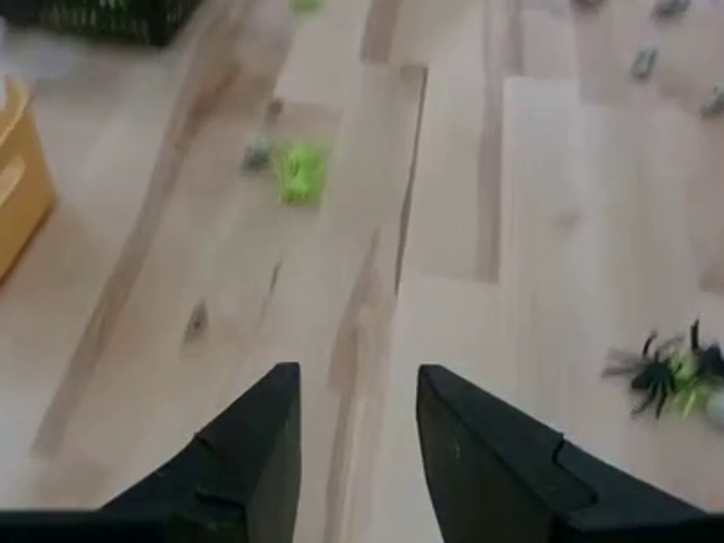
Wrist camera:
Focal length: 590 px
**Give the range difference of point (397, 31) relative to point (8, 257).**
Around 13.0 cm, I think.

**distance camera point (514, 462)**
That's 7.0 cm.

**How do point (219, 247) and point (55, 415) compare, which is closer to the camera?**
It looks like point (55, 415) is nearer.

